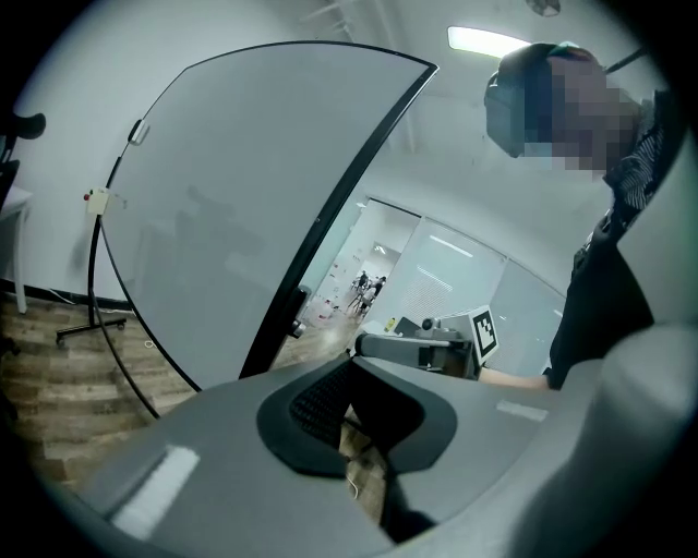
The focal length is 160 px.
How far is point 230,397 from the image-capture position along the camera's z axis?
0.165 feet

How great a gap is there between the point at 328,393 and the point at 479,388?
0.249ft

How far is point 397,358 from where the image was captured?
0.165m

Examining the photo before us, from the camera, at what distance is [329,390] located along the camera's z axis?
0.083m

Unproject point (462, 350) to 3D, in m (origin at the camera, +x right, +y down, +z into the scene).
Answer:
(0.137, 0.087, 0.167)

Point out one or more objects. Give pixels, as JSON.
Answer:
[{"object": "glass partition", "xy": [457, 273]}, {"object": "wood-plank floor", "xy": [55, 380]}]

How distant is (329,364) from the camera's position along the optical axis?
0.094m

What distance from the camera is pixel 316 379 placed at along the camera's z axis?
7.6 cm

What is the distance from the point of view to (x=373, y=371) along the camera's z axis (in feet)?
0.283

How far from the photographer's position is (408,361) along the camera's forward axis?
0.163 metres

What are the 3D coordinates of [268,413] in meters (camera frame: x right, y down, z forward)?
(-0.029, 0.049, 0.046)

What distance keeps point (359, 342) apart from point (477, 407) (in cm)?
14.2

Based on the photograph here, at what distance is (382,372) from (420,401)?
1.30 inches

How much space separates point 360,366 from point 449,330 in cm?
16.9

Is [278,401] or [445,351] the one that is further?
[445,351]

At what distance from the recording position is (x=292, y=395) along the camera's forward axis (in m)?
0.060

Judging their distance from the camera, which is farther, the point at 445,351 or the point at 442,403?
the point at 445,351
